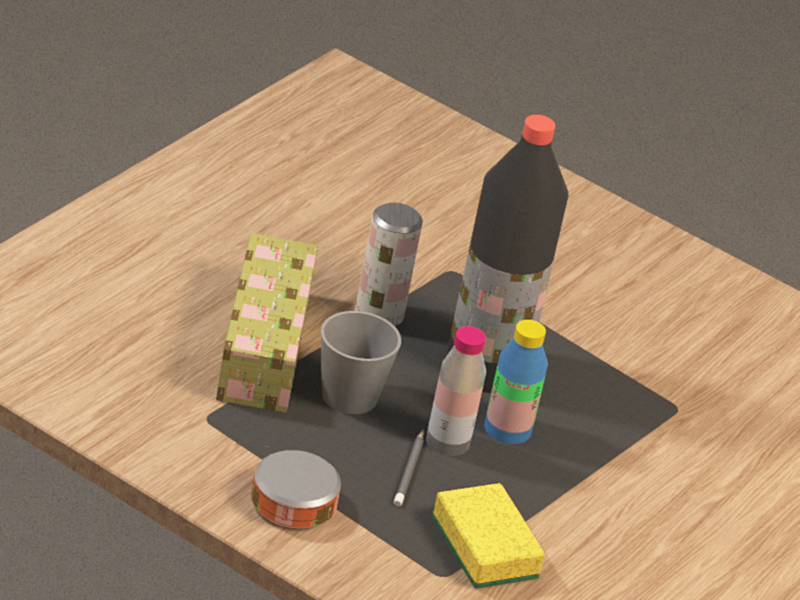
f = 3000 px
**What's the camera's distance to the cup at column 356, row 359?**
Approximately 3.01 m

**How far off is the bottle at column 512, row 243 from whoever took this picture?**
Approximately 3.02 m

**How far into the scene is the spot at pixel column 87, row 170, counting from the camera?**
Approximately 4.98 m

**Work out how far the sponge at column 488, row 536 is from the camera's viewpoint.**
Approximately 2.90 m

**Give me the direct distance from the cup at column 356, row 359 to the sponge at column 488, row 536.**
Approximately 0.24 m

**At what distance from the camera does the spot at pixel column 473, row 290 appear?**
Approximately 3.08 m

